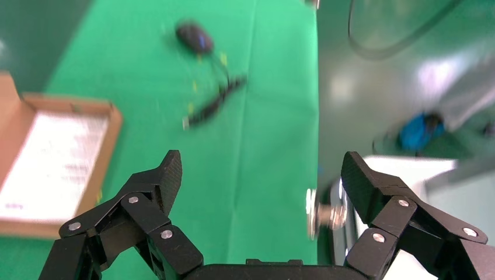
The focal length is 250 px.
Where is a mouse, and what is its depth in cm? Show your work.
Position in the image: (194, 36)
Opposite edges: (181, 24), (209, 53)
Size in the image = √((209 − 181)² + (53 − 24)²) = 40 px
Actual size ≈ 9.3 cm
Distance = focal length × actual size / size in the image = 250 × 9.3 / 40 = 58.1 cm
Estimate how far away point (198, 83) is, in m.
0.556
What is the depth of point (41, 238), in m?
0.416
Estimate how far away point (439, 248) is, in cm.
9.4
